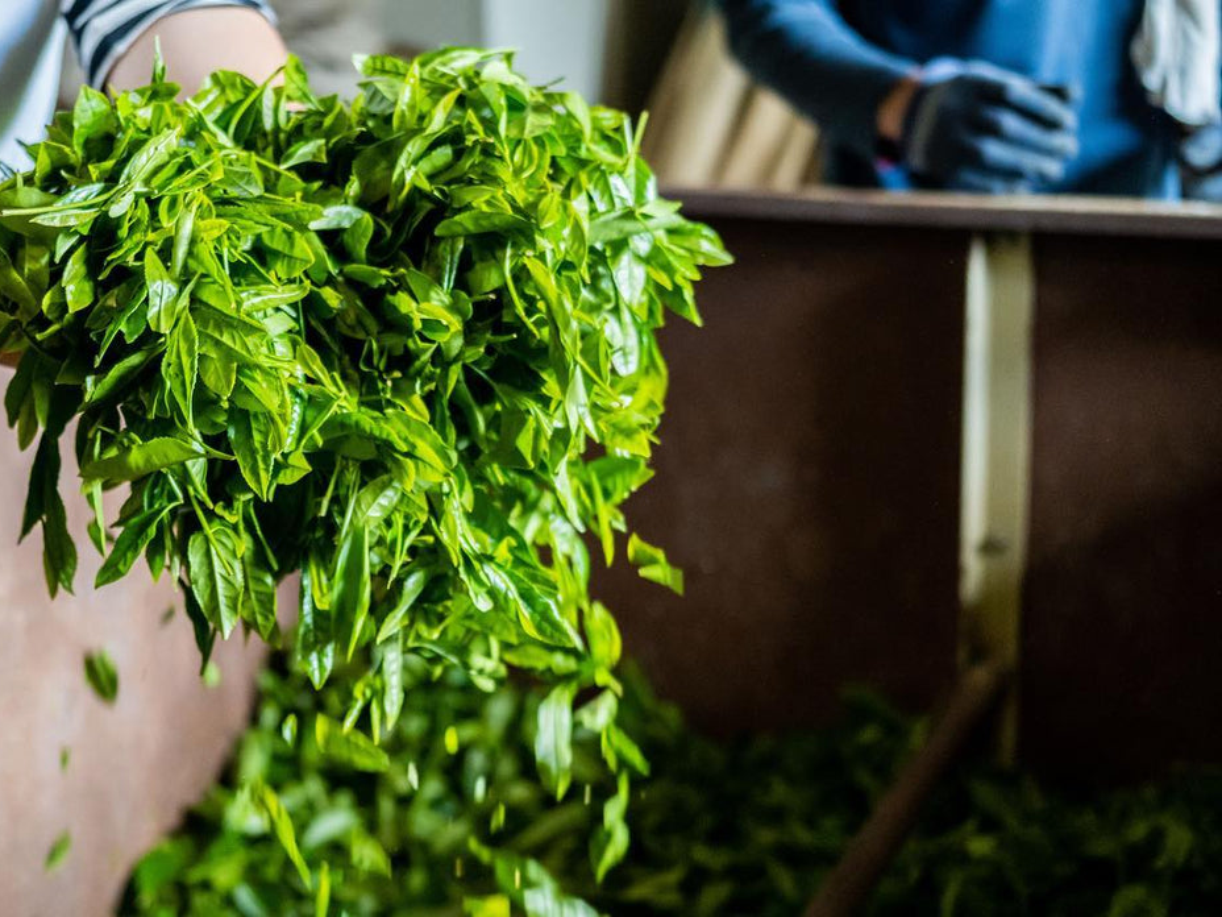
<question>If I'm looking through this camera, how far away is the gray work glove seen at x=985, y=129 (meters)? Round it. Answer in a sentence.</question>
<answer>The estimated depth of the gray work glove seen at x=985, y=129 from the camera is 2.1 meters.</answer>
